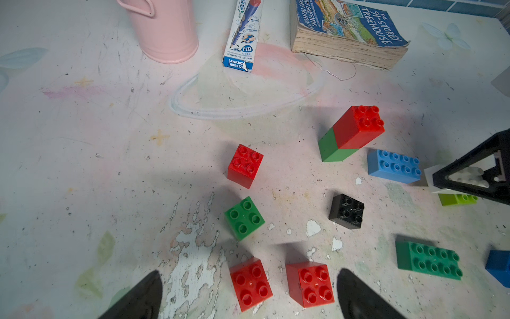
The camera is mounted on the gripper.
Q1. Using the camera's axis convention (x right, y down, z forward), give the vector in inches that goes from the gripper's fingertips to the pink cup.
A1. (-4.4, -9.2, 5.3)

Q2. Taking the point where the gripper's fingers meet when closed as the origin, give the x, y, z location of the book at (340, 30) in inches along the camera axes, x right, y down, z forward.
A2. (6.3, -11.0, 8.6)

